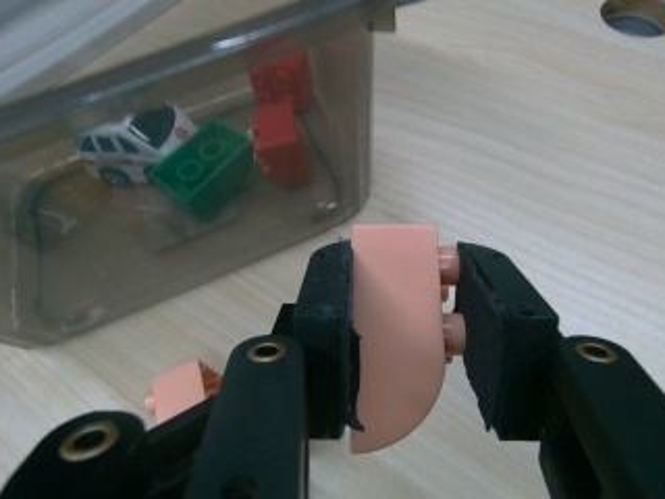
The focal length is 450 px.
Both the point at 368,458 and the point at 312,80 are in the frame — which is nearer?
the point at 312,80

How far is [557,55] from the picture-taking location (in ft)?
0.922

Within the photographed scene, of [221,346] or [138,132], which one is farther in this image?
[221,346]

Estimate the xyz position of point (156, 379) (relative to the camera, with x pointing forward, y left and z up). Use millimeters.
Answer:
(184, 69, -52)

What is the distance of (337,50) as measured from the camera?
5.71 inches

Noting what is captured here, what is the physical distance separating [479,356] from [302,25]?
94mm

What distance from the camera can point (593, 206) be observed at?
0.730 ft

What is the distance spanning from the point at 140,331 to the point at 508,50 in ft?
0.911

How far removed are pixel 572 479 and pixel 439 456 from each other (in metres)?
0.126

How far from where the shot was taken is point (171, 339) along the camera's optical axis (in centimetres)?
22.4

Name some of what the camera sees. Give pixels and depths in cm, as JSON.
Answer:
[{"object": "green brick", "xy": [200, 163], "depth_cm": 16.2}, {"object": "small pink brick", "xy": [181, 385], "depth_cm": 18.1}, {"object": "salmon-pink curved brick", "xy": [397, 333], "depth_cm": 9.4}, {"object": "small white toy car", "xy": [134, 136], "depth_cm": 14.1}]

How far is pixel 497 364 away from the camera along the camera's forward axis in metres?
0.074

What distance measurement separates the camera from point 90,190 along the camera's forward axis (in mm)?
152

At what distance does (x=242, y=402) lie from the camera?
2.37 inches

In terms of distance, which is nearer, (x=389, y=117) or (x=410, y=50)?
(x=389, y=117)

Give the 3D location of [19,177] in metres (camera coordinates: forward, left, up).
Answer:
(0.136, 0.089, 0.021)

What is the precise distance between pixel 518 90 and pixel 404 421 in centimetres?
24.4

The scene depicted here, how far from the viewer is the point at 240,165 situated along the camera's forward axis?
17.1 cm
